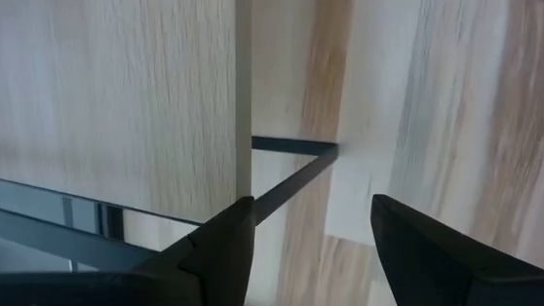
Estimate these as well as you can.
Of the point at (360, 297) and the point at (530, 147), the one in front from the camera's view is the point at (530, 147).
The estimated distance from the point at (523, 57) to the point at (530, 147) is 0.056 m.
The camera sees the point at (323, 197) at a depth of 0.252 m.
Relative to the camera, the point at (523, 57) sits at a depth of 0.182 m.
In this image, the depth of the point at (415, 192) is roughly 0.223 m.
